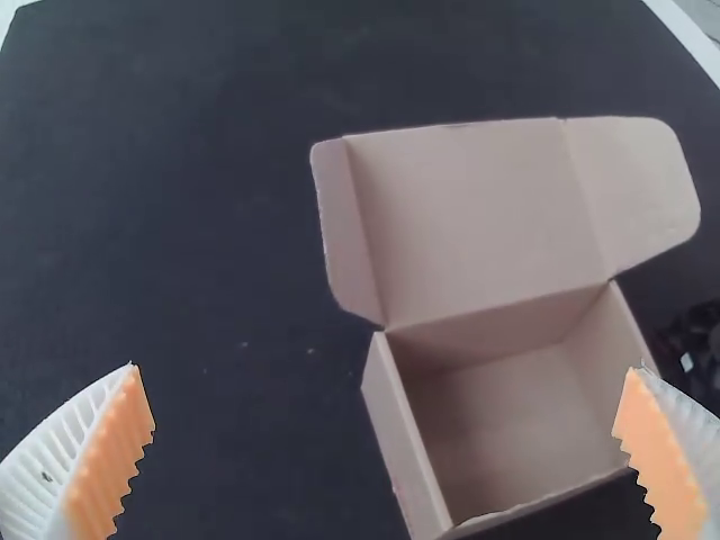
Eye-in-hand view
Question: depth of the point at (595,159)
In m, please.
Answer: 0.398m

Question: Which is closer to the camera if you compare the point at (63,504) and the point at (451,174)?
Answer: The point at (63,504)

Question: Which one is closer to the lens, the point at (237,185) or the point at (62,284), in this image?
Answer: The point at (62,284)

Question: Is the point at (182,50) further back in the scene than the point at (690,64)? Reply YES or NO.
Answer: NO

